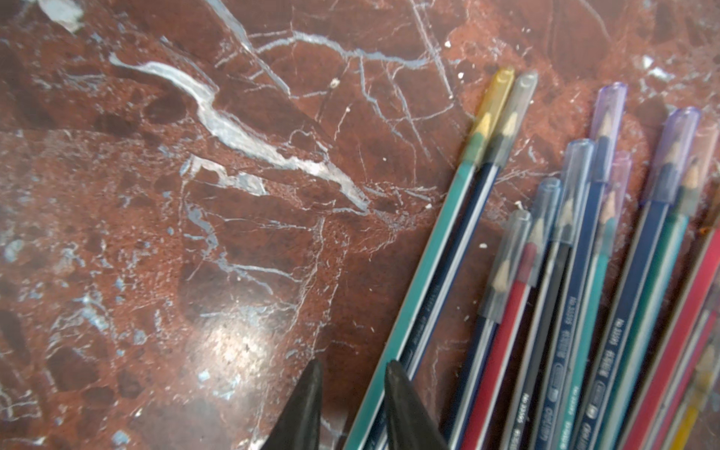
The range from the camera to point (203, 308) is 4.1 inches.
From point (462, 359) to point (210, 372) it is 4.3 inches.
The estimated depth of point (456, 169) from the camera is 4.6 inches.
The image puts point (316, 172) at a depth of 4.4 inches.
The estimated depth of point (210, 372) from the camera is 4.1 inches.
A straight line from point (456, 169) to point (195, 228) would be 4.7 inches long.
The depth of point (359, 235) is 4.4 inches.
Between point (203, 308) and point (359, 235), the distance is 2.8 inches.
